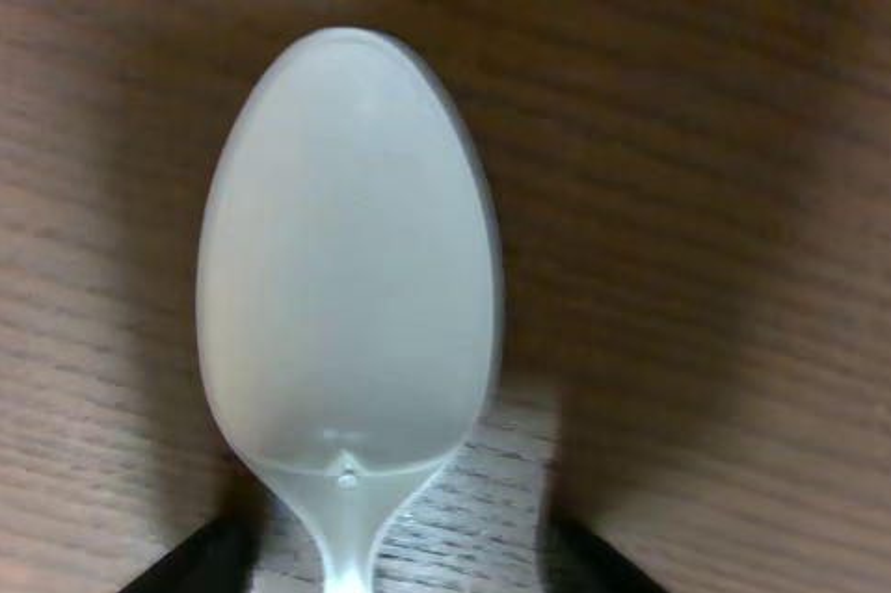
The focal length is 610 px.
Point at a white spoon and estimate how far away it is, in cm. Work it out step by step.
Position in the image: (348, 263)
Edge pixels: (199, 348), (497, 348)
Size in pixels = 497 − 199 = 298 px
True size ≈ 3.7 cm
Depth = focal length × true size ÷ size in pixels = 610 × 3.7 ÷ 298 = 7.6 cm
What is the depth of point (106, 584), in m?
0.098
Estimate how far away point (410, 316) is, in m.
0.073
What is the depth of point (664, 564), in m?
0.096
